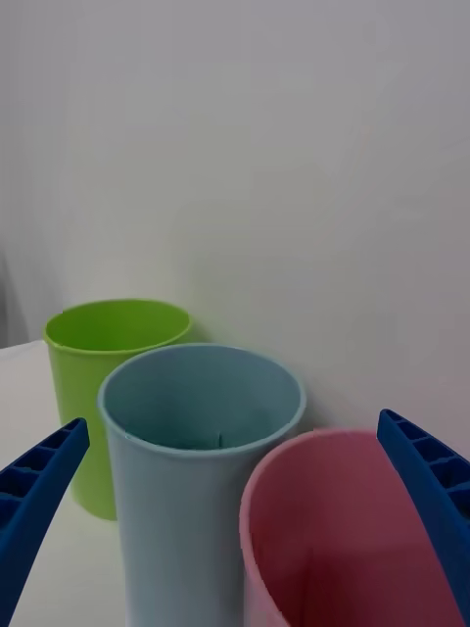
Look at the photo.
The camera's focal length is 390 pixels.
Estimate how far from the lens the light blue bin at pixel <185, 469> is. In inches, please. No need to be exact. Approximately 10 inches.
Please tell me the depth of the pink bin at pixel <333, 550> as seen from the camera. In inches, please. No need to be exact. Approximately 11 inches.
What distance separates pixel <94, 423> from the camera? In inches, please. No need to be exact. Approximately 16 inches.
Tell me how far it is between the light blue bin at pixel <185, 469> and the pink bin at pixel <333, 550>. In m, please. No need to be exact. Approximately 0.14 meters.
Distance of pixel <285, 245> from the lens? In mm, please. Approximately 356 millimeters.
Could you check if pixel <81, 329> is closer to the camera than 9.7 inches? No.
